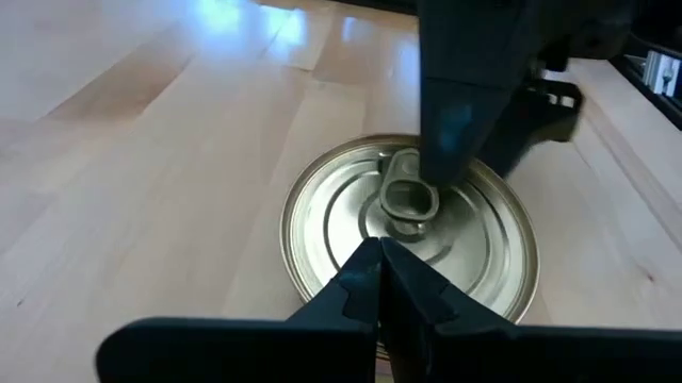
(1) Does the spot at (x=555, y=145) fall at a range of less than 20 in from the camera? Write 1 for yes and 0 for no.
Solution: 1
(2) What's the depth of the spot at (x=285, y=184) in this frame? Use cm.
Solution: 16.7 cm
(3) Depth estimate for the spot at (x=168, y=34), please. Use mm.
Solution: 250 mm
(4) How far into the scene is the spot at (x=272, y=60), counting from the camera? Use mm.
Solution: 245 mm
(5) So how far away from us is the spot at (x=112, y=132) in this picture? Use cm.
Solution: 17.7 cm
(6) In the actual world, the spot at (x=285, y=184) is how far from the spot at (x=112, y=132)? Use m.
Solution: 0.096 m
